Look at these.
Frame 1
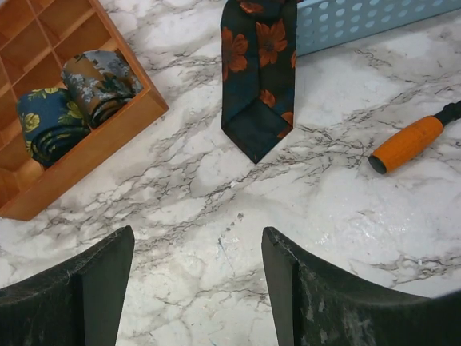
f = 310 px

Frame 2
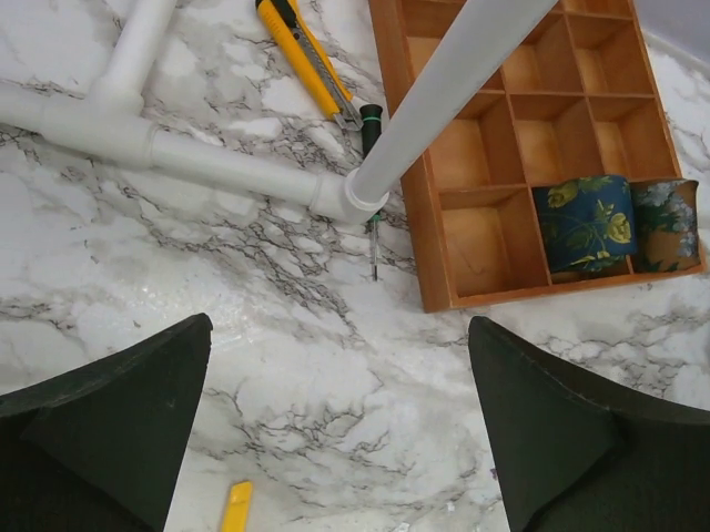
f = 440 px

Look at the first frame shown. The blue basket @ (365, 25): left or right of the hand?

Right.

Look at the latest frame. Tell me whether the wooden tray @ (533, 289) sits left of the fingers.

Nope.

